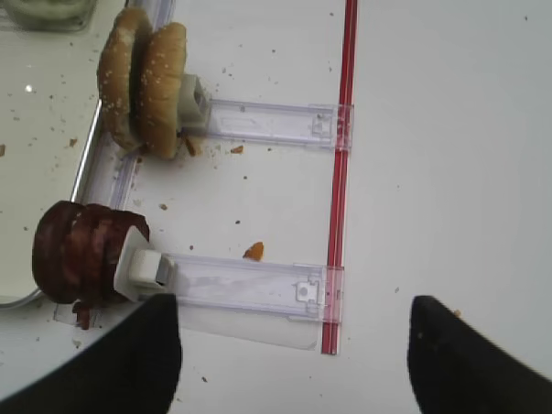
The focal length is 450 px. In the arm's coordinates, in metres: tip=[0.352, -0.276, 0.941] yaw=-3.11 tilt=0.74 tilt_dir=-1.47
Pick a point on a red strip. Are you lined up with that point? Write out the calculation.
Red strip: at (330, 330)
Where the gripper would land if it went straight down: (308, 356)
Error right in the image: about 0.015 m
Error up in the image: about 0.017 m
Image right, in the arm's axes = (cos(yaw), sin(yaw)) = (cos(-3.11), sin(-3.11)) = (-1.000, -0.032)
Image up, in the arm's axes = (-sin(yaw), cos(yaw)) = (0.032, -1.000)
Move = error right * image right + error up * image up = 0.015 * (-1.000, -0.032) + 0.017 * (0.032, -1.000) = (-0.014, -0.017) m
Target = tip + move = (0.352, -0.276) + (-0.014, -0.017) = (0.338, -0.293) m
Length of the move = sqrt((-0.014)^2 + (-0.017)^2) = 0.022 m
Lined up (within 0.02 m)? 0.022 >= 0.02, so no
